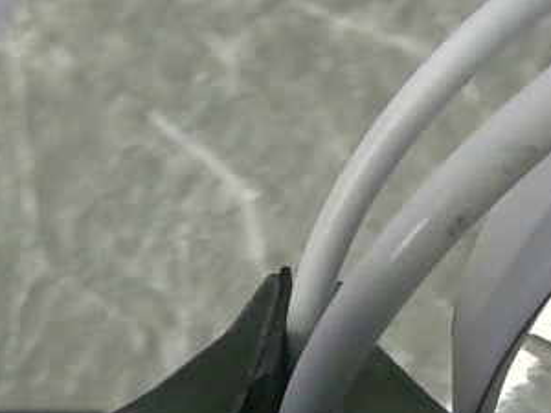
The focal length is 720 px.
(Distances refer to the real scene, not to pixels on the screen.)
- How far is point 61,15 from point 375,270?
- 49.5 cm.
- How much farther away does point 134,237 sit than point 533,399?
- 14.7 cm.
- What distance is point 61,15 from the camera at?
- 52.8 cm.
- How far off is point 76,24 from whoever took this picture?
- 51.9 cm.
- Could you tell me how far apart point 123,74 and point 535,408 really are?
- 33.1 cm.
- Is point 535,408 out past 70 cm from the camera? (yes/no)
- No.
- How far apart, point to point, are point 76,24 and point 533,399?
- 39.0 cm.
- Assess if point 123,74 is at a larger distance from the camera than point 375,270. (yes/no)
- Yes.
